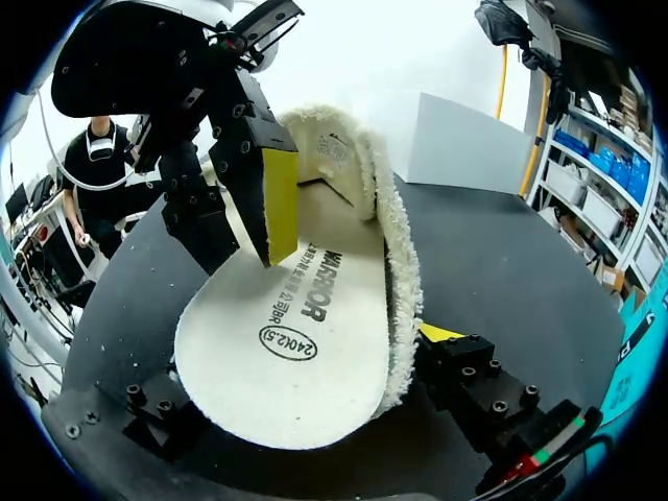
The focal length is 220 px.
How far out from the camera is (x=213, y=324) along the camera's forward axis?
0.225 ft

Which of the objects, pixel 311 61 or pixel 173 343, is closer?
pixel 173 343

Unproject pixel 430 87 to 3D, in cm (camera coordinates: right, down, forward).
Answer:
(60.3, -102.4, 102.8)

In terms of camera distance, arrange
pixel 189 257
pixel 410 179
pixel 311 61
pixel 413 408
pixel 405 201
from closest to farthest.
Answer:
pixel 413 408, pixel 189 257, pixel 405 201, pixel 410 179, pixel 311 61

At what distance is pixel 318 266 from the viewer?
0.344 ft

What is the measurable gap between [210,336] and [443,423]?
0.385ft

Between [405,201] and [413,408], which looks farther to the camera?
[405,201]

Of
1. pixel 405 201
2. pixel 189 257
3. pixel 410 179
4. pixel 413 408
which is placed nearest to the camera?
pixel 413 408

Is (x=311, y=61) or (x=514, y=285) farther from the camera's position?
(x=311, y=61)

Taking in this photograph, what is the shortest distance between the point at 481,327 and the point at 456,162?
276 mm

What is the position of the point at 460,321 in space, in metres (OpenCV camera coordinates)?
(0.086, 0.051, 0.127)

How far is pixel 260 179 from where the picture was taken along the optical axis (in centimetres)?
6.8

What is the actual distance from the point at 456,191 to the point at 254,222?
336 mm

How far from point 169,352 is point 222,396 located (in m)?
0.09

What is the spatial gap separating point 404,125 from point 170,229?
31.9cm

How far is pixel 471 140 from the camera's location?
0.27m

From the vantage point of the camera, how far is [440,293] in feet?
0.48

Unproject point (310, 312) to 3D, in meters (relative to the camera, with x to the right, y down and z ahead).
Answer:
(-0.010, 0.025, 0.082)

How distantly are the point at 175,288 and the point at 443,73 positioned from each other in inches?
64.06

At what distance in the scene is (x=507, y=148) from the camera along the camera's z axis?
286mm

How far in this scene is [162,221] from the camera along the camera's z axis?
203mm

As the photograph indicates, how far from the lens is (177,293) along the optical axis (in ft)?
0.42

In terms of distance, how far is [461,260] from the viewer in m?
0.18
